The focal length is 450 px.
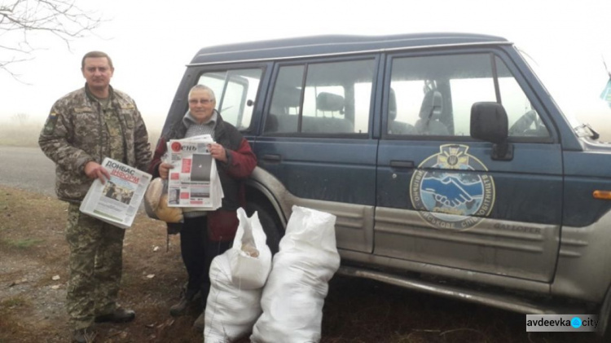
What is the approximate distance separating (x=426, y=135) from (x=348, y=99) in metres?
0.68

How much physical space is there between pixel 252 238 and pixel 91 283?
124 centimetres

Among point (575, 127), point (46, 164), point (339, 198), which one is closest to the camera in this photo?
point (575, 127)

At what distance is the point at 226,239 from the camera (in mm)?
3402

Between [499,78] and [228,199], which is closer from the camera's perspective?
[499,78]

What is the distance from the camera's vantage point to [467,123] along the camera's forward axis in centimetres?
291

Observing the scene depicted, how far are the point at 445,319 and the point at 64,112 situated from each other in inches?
119

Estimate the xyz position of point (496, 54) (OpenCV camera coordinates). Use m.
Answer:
(1.21, -0.74, 2.87)

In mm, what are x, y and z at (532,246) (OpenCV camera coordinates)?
(1329, 439, 2656)

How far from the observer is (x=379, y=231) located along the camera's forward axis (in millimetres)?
3131

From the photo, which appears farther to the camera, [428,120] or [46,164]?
[46,164]

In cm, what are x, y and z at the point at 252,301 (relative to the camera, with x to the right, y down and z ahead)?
(-35, 86, 300)

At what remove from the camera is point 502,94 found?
9.34 feet

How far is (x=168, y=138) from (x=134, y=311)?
1.40m

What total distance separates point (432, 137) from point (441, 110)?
0.20m

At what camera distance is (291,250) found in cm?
302

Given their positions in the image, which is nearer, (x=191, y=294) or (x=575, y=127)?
(x=575, y=127)

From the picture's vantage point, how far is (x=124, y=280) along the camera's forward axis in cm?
420

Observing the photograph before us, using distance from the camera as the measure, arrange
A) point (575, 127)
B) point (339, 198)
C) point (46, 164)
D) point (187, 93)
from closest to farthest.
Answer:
point (575, 127) < point (339, 198) < point (187, 93) < point (46, 164)

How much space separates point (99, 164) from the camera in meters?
3.07

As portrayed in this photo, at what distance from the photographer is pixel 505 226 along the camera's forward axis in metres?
2.71

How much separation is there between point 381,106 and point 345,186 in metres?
0.62

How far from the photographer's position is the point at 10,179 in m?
9.98
